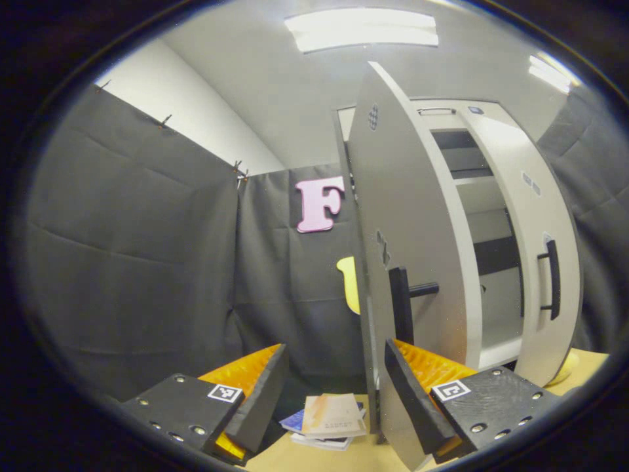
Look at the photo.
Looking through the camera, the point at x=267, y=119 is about 218.7 centimetres away.
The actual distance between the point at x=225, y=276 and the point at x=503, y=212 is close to 122.8 centimetres.
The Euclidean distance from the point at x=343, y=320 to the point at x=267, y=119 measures 256.2 centimetres.
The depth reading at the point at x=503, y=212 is 51.7 centimetres.
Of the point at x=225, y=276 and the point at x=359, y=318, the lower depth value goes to the point at x=359, y=318.
